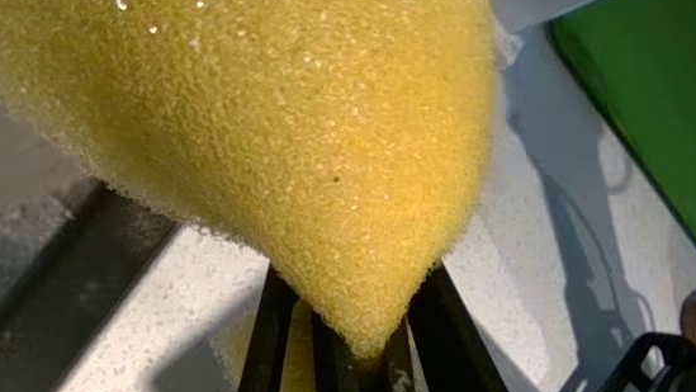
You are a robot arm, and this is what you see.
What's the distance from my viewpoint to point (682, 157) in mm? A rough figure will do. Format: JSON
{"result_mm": 909}
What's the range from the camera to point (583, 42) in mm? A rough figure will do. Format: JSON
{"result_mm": 838}
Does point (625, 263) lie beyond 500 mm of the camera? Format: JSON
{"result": true}
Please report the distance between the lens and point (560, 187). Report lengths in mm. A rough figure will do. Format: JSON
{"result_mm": 805}
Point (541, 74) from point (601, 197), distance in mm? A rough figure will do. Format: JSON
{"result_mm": 134}
